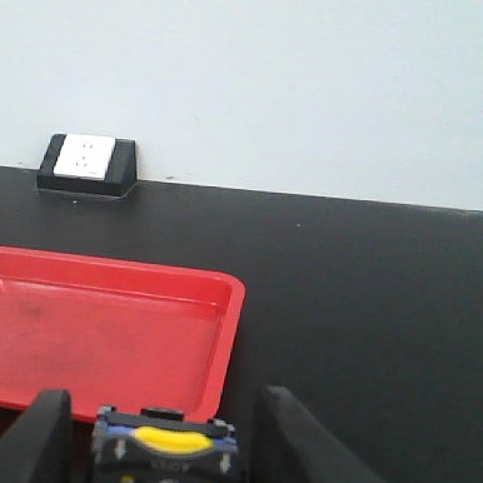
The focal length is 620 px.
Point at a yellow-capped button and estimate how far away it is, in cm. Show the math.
Location: (178, 443)
Endpoints: (132, 436), (210, 446)
Apparent size = √((210 - 132)² + (446 - 436)²) = 79 px
Real size ≈ 1.4 cm
Depth = focal length × real size / apparent size = 620 × 1.4 / 79 = 11.0 cm
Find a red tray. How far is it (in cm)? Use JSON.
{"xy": [19, 322], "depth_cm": 66.5}
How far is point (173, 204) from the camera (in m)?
0.976
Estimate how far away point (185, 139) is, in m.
1.025
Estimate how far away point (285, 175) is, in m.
1.014
